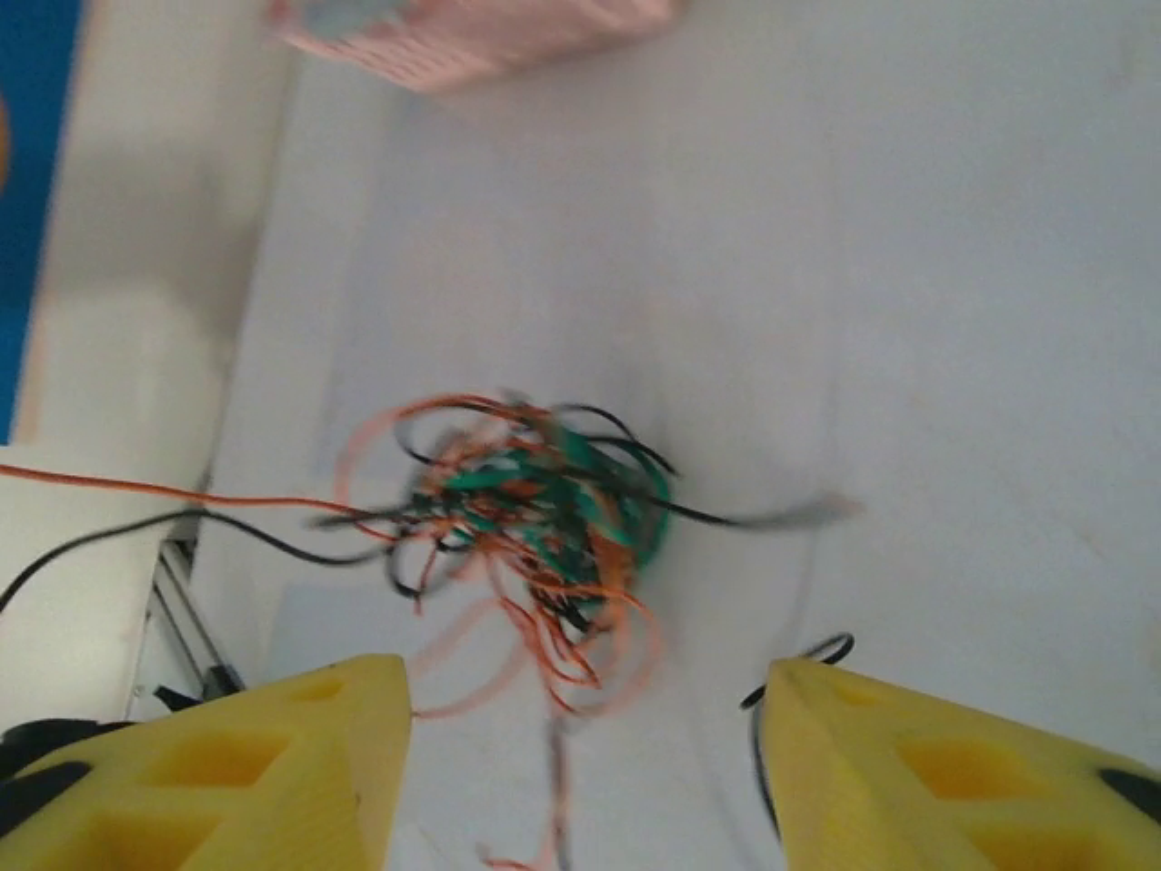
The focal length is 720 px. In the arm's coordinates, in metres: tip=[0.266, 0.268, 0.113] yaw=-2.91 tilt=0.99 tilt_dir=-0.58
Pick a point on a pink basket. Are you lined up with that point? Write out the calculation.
Pink basket: at (445, 44)
Where the gripper would land if it went straight down: (911, 640)
Error right in the picture ≈ -0.156 m
Error up in the picture ≈ 0.231 m
Picture right, in the arm's axes = (cos(yaw), sin(yaw)) = (cos(-2.91), sin(-2.91)) = (-0.973, -0.230)
Picture up, in the arm's axes = (-sin(yaw), cos(yaw)) = (0.230, -0.973)
Move = error right · picture right + error up · picture up = -0.156 · (-0.973, -0.230) + 0.231 · (0.230, -0.973) = (0.205, -0.189) m
Goal = tip + move = (0.266, 0.268) + (0.205, -0.189) = (0.471, 0.079) m
Length of the move = √(0.205² + (-0.189)²) = 0.279 m
Lined up (within 0.02 m)? 0.279 ≥ 0.02, so no
